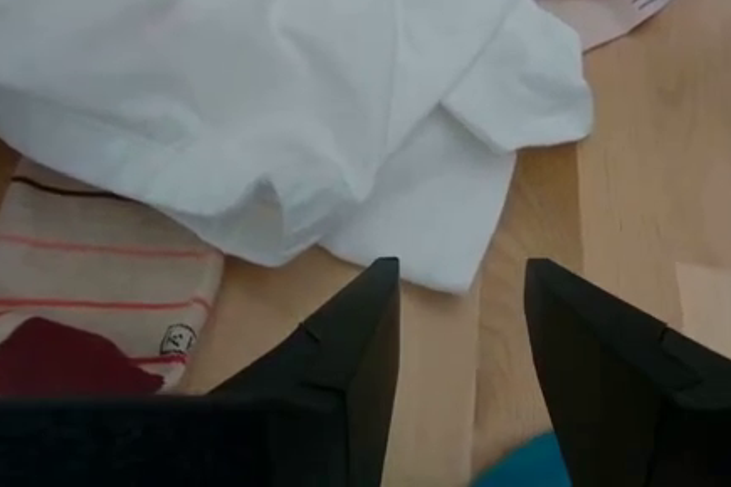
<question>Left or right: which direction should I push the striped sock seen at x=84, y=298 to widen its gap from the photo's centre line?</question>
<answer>left</answer>
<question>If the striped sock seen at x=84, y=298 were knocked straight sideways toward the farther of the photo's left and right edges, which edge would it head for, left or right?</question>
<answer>right</answer>
